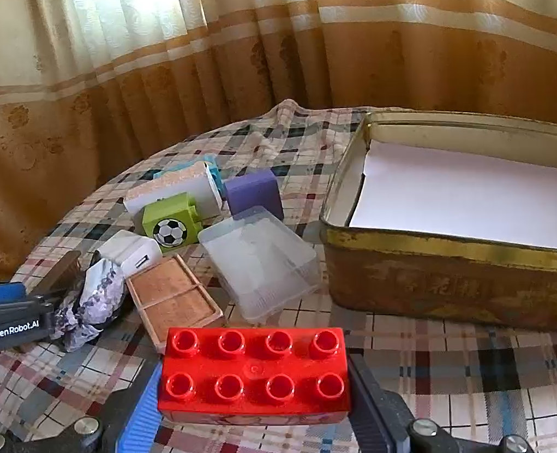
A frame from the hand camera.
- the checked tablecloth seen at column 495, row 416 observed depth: 10.9 cm
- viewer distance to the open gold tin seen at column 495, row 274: 13.0 cm
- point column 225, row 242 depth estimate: 21.3 cm
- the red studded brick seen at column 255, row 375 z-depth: 9.8 cm
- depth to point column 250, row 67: 69.8 cm
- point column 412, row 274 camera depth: 15.1 cm
